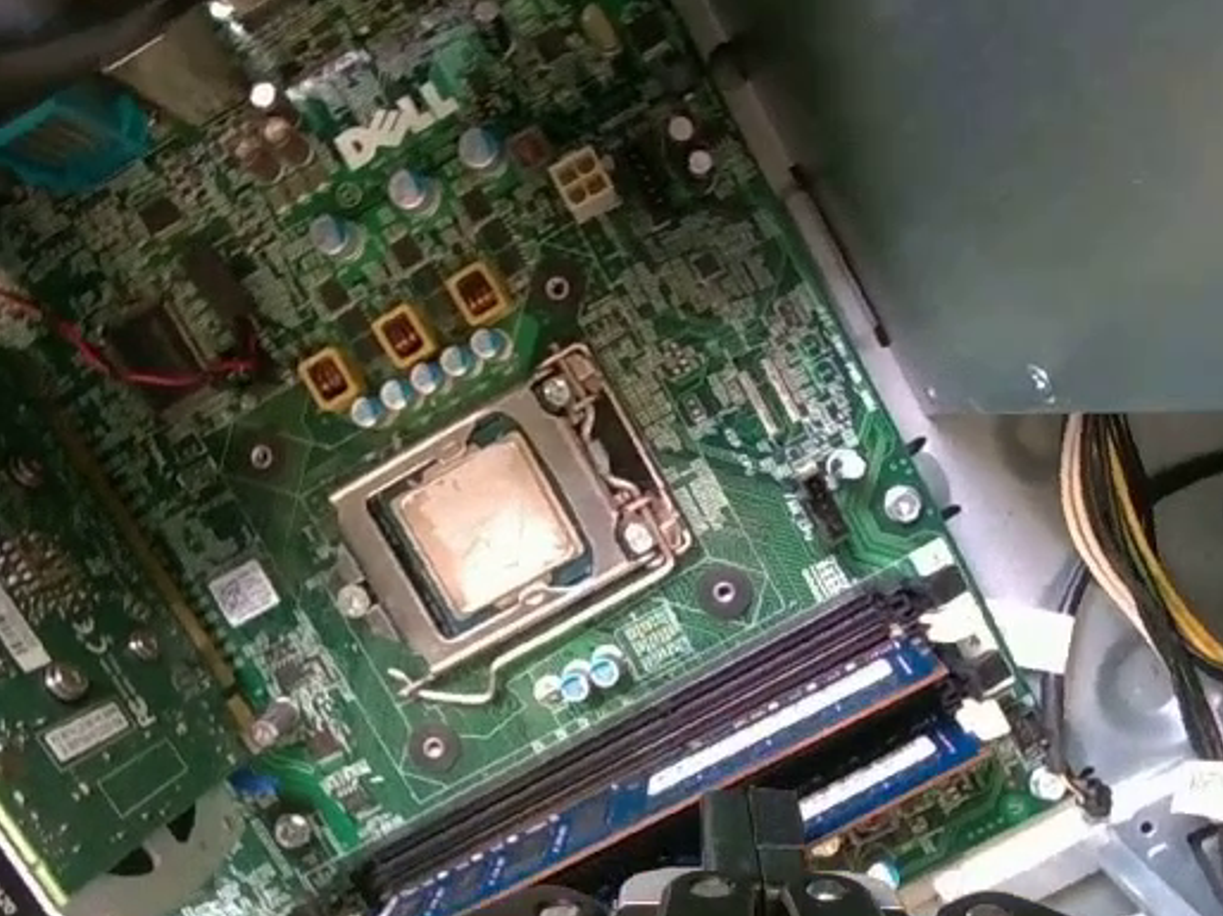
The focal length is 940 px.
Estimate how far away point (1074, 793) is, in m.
0.209
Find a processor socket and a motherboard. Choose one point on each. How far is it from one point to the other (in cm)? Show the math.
Processor socket: at (505, 529), depth: about 20.2 cm
Motherboard: at (398, 415), depth: about 20.3 cm
Difference across the image: about 3.4 cm
Depth difference = 20.3 - 20.2 = 0.1 cm
Total distance = sqrt(difference across the image^2 + depth difference^2) = sqrt(3.4^2 + 0.1^2) = 3.4 cm
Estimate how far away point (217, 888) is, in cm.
21.9
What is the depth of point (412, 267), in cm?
20.1
